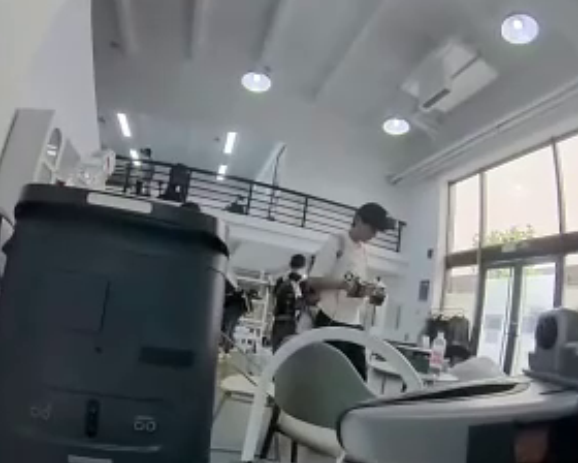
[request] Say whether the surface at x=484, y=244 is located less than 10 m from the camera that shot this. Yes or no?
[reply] Yes.
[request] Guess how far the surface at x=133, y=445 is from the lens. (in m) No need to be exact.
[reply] About 0.50 m.
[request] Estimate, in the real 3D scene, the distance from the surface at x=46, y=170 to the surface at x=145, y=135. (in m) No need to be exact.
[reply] Straight line: 4.68 m.
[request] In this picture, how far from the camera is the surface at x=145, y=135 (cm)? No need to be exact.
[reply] 586 cm from the camera.
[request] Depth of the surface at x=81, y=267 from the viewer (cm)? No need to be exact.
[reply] 55 cm, roughly.
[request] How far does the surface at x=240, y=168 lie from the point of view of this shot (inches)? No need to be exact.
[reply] Looks like 254 in.
